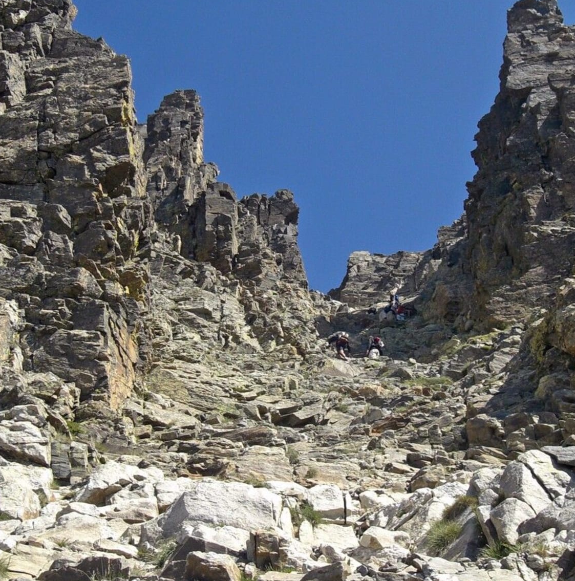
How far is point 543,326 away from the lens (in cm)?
2538

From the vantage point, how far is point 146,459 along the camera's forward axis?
20.0 metres

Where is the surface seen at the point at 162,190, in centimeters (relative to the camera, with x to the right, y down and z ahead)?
(-641, -513, 5079)

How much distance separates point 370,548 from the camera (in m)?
12.7

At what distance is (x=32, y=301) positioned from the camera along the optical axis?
2515 cm

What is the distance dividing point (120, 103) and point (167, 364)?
8.84 metres

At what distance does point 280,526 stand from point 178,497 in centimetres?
149

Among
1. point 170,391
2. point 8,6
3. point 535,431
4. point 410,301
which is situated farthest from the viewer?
point 410,301

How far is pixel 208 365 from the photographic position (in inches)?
1260

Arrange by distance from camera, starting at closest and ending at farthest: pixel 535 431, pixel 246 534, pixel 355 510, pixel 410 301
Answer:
1. pixel 246 534
2. pixel 355 510
3. pixel 535 431
4. pixel 410 301

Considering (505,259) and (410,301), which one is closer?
(505,259)

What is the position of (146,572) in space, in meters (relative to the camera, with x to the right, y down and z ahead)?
(-1.64, 3.28, 11.66)

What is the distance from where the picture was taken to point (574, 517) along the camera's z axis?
11875 millimetres

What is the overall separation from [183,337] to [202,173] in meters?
23.4

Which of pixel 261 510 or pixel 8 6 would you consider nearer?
pixel 261 510

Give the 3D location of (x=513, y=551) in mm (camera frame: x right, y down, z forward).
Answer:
(2616, 3019, 11520)

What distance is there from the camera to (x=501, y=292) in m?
36.9

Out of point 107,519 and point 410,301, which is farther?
point 410,301

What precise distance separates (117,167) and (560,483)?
20.7m

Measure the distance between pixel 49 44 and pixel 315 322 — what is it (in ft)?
62.1

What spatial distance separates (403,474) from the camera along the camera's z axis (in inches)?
741

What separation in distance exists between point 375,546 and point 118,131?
71.8 feet

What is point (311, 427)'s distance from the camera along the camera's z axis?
82.3 ft
